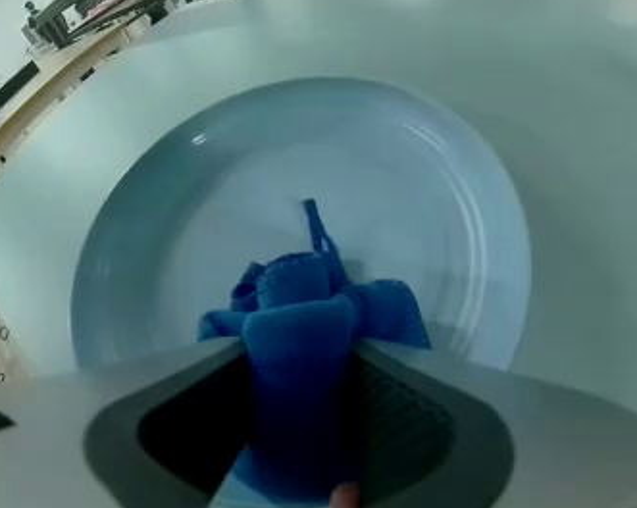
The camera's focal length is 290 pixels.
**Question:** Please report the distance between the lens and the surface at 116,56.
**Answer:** Approx. 473 millimeters

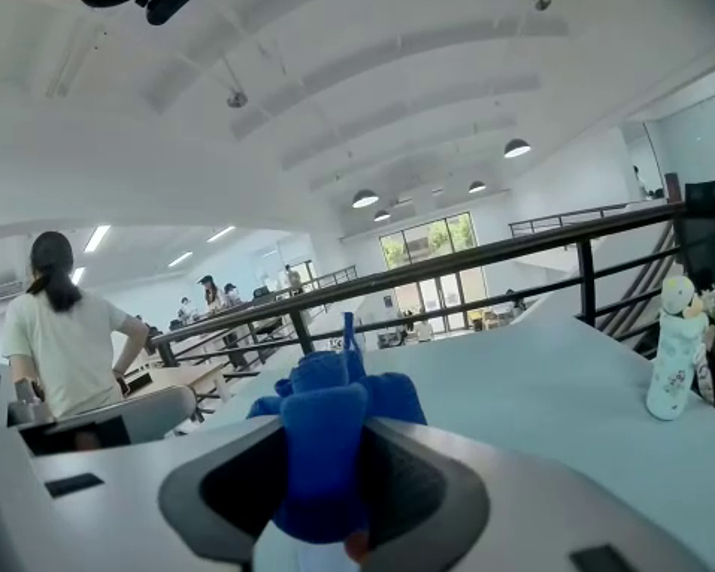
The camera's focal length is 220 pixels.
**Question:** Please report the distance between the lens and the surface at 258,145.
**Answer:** Approx. 3527 millimeters

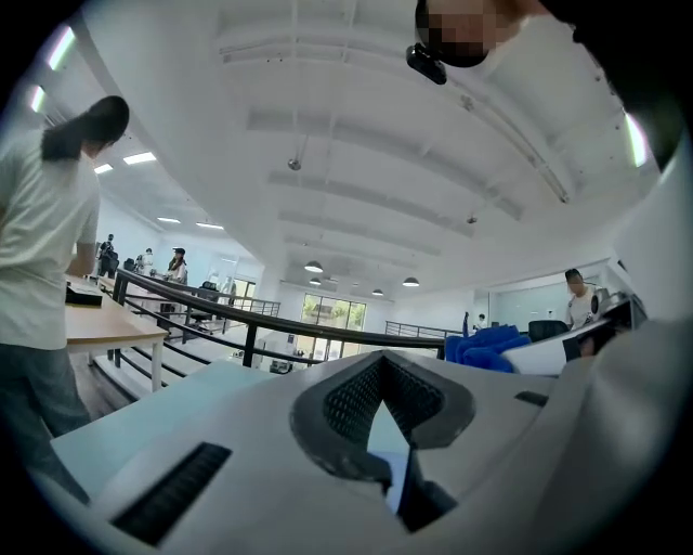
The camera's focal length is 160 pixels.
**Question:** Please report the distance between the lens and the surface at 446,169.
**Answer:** Approx. 2259 millimeters

